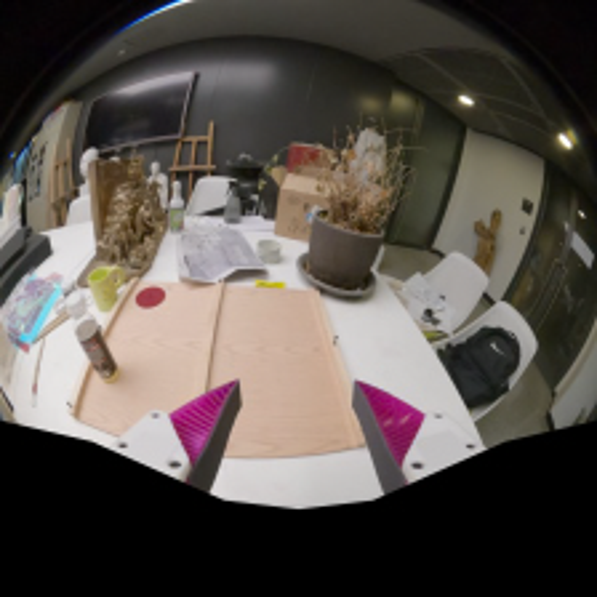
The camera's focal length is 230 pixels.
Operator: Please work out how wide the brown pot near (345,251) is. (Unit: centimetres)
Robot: About 19.0 centimetres.
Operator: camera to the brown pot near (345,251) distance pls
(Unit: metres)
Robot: About 0.624 metres.
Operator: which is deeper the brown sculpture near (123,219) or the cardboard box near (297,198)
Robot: The cardboard box.
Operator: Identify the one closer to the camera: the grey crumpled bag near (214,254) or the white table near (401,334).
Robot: The white table.
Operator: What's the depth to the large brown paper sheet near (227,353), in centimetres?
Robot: About 45.5 centimetres.
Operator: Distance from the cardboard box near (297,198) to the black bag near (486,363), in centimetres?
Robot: About 107.6 centimetres.
